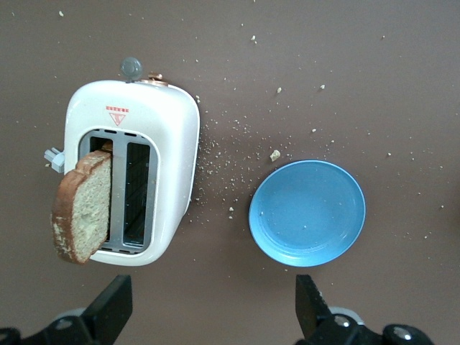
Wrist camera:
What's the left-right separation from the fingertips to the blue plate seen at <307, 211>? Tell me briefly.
Should be 141 millimeters to the right.

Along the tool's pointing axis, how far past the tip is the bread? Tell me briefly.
102 millimeters or so.

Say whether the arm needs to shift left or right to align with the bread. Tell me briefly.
The answer is left.

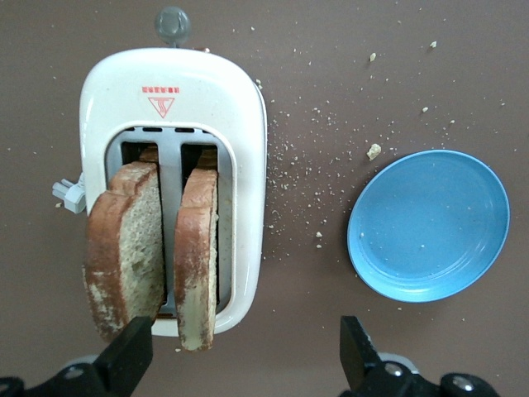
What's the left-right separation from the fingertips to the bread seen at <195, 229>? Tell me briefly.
Should be 27 millimeters to the left.

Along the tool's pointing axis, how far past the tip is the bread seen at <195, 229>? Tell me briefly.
8 millimeters or so.

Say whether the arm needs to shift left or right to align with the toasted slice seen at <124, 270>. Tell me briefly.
The answer is left.

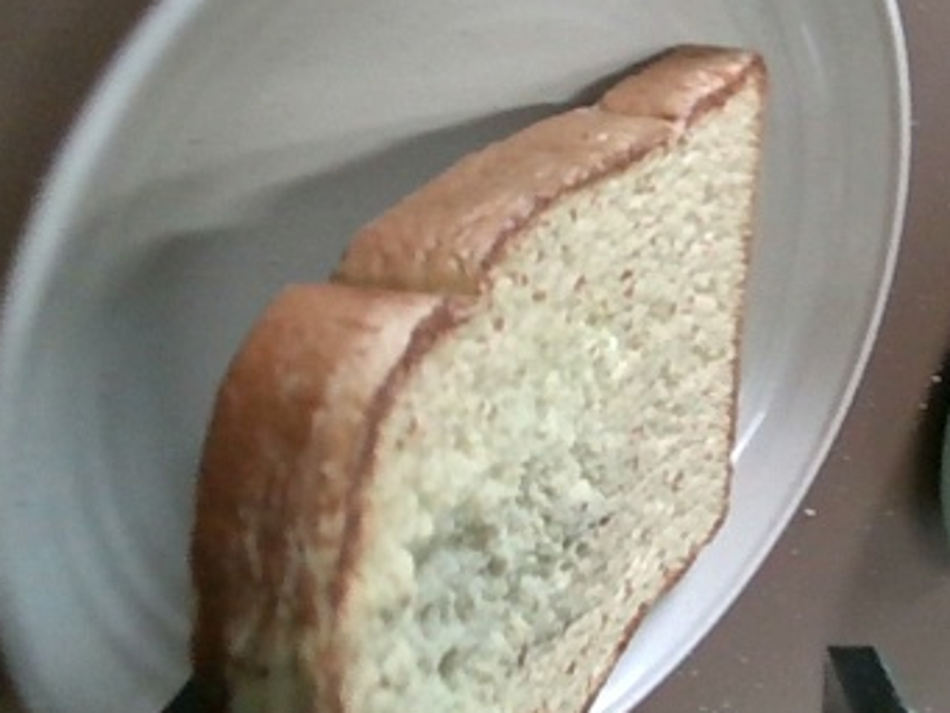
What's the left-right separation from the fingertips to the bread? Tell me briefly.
Should be 9 millimeters to the left.

